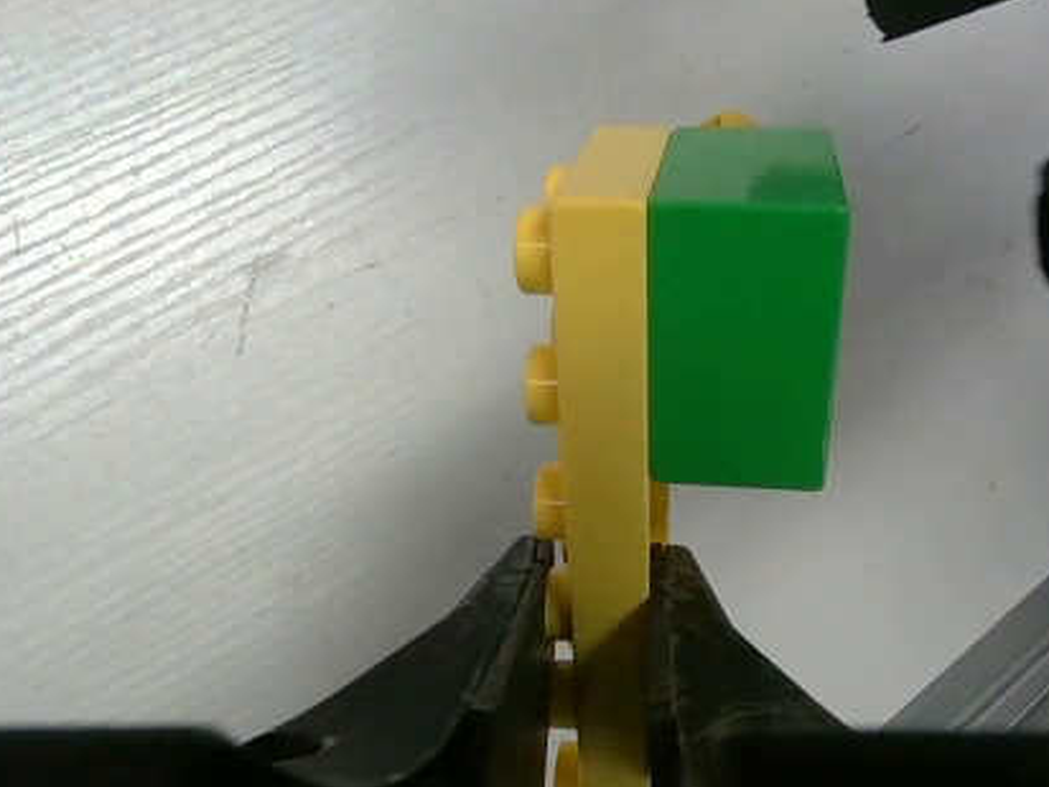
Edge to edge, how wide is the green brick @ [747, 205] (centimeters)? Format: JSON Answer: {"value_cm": 1.9}
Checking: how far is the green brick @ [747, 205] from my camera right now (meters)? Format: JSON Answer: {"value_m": 0.095}
